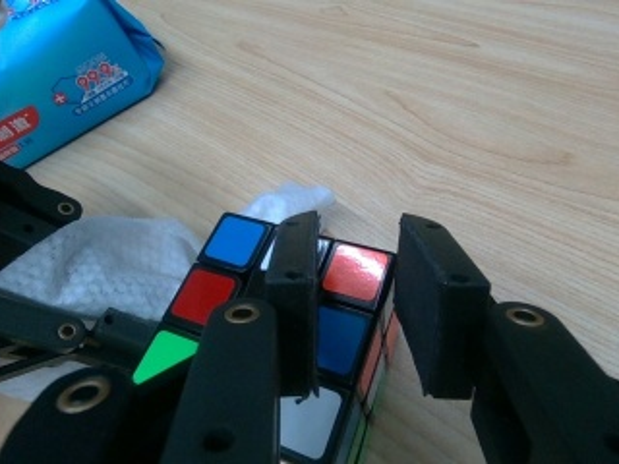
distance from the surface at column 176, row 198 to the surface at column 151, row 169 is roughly 3 cm
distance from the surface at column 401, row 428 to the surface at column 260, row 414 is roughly 10 cm
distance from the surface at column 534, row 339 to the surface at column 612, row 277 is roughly 12 cm
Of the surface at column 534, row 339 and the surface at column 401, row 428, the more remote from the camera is the surface at column 401, row 428.
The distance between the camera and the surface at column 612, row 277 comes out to 15 cm.
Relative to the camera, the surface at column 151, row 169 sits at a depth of 23 cm.
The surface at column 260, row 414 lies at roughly 5 cm from the camera.
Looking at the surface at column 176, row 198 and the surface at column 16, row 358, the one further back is the surface at column 176, row 198.
